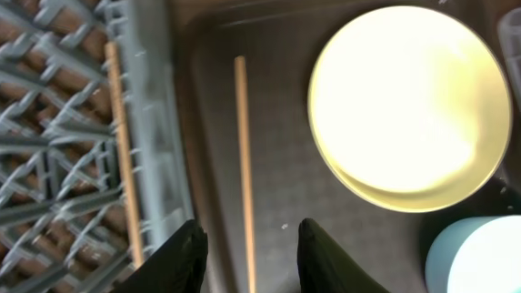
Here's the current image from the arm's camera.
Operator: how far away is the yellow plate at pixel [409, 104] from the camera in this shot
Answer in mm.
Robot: The camera is 279 mm from the yellow plate at pixel [409, 104].
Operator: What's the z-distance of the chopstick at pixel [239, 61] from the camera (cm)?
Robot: 27.6 cm or so.
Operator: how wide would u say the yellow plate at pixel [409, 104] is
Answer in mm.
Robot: That'd be about 184 mm.
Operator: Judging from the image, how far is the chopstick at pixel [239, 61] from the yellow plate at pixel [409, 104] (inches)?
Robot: It's about 6.5 in.
